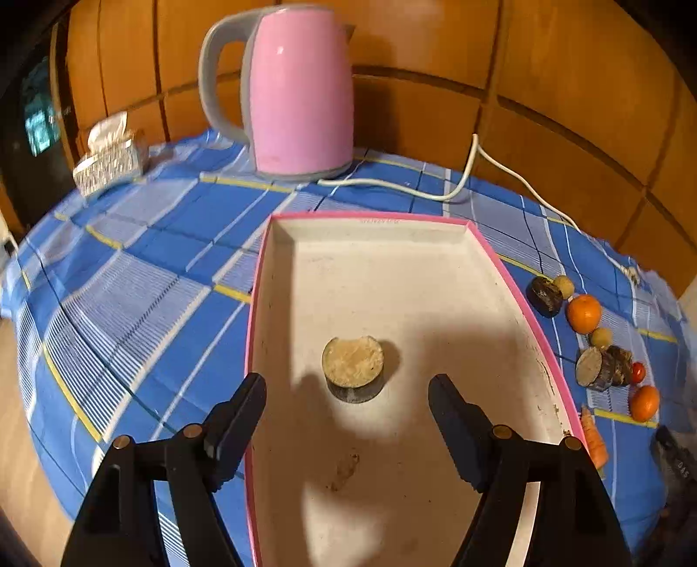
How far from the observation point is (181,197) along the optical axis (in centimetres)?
30.3

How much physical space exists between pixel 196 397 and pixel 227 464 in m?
0.096

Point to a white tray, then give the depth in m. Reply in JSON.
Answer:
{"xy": [436, 279], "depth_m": 0.218}

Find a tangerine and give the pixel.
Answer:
(584,313)

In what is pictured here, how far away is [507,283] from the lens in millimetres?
190

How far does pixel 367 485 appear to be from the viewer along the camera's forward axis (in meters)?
0.117

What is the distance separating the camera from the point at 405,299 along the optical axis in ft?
0.661

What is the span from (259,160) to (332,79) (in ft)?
0.462

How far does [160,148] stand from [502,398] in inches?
32.73

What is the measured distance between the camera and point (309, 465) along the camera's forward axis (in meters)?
0.122

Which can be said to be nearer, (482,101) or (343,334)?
(343,334)

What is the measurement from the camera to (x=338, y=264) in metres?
0.219

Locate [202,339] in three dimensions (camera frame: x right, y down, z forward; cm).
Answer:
(-10.1, 2.5, 16.9)

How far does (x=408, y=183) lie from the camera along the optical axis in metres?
0.337

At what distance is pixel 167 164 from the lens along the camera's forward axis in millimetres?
408

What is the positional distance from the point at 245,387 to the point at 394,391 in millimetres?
91

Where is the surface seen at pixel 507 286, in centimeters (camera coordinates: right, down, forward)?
(13.1, -1.5, 18.9)

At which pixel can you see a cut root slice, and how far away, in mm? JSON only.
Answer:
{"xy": [353, 364], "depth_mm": 137}

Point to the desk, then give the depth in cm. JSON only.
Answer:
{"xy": [153, 262], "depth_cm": 22.2}

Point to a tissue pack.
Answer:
(111,159)

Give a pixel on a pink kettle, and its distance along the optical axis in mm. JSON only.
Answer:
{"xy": [301, 92], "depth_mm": 228}

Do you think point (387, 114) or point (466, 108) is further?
point (387, 114)

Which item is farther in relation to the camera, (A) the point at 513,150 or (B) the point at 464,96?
(A) the point at 513,150
